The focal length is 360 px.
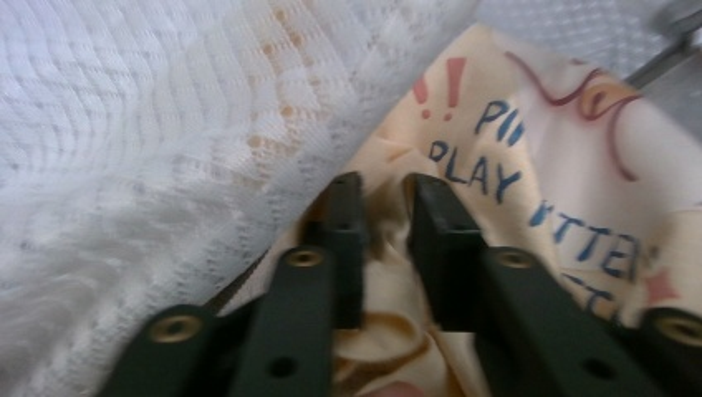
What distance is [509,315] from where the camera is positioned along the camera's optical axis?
62 millimetres

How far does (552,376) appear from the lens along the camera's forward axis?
0.048 m

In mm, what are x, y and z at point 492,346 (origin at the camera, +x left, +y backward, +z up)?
(-27, -67, -28)

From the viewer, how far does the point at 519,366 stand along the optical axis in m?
0.056

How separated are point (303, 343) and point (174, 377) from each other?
0.061ft

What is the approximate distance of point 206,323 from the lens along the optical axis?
6.0 centimetres

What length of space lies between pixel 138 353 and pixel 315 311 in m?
0.027

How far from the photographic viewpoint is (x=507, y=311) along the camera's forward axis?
6.3cm

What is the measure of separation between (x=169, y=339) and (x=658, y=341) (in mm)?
77

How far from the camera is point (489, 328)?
0.069m

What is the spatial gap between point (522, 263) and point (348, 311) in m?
0.039

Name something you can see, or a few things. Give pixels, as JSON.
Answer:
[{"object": "cream printed cloth", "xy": [563, 166]}]

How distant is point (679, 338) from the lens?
56 mm

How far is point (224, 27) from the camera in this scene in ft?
0.519

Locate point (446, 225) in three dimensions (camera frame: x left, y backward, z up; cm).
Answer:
(-2.2, -8.0, -0.6)
